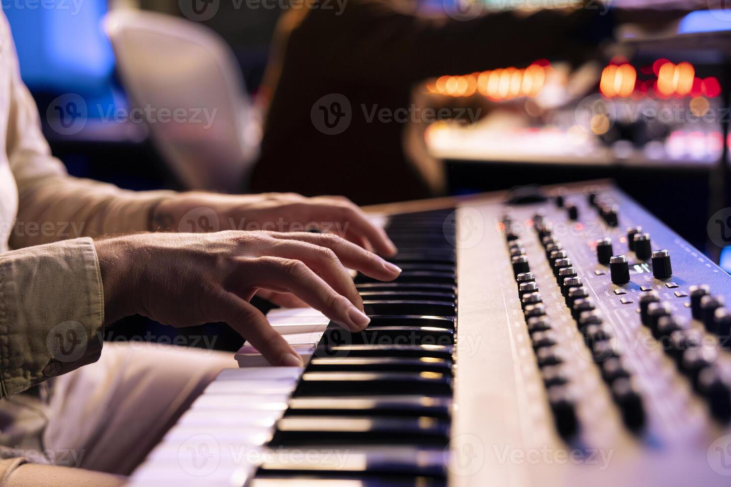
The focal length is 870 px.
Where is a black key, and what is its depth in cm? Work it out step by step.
Location: (361, 431)
Endpoints: (276, 431), (449, 429)
Apparent size = sqrt((449 - 276)**2 + (431 - 429)**2) = 173 px
Physical size ~ 9.0 cm
Depth = focal length * physical size / apparent size = 870 * 9.0 / 173 = 45.3 cm
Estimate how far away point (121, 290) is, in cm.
53.3
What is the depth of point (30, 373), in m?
0.518
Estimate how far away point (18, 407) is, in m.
0.647
